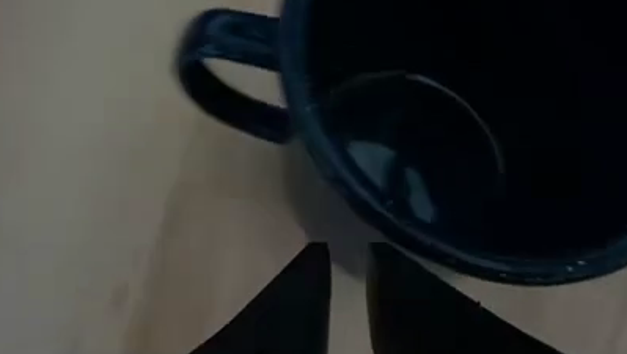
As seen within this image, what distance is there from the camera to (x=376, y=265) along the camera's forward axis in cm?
9.4

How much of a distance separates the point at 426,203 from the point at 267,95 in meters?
0.074

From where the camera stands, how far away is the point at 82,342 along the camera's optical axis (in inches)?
6.49

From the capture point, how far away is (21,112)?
0.186 m

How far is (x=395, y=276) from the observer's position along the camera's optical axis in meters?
0.086

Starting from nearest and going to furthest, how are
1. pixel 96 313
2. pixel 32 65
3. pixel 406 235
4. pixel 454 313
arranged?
pixel 454 313 < pixel 406 235 < pixel 96 313 < pixel 32 65

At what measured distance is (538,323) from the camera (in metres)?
0.184

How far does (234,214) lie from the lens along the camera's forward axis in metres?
0.184

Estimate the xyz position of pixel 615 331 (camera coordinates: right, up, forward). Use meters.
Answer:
(0.112, -0.057, 0.187)

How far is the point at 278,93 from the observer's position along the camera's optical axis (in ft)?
0.657

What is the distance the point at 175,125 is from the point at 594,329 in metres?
0.173

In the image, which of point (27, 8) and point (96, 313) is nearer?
point (96, 313)

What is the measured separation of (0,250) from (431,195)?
14.8 centimetres

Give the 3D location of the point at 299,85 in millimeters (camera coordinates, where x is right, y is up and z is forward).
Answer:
(-3, 19, 105)

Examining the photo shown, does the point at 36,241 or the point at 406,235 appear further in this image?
the point at 36,241

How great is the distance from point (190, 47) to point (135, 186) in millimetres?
68

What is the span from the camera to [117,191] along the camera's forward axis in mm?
181

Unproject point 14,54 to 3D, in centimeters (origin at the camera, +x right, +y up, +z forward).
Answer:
(-11.4, 4.7, 19.3)

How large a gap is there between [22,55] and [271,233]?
0.117 meters

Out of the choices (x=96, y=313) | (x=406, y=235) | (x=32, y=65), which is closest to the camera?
(x=406, y=235)

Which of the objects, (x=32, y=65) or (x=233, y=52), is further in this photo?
(x=32, y=65)

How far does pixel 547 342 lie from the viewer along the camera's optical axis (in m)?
0.183

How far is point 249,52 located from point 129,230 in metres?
0.083
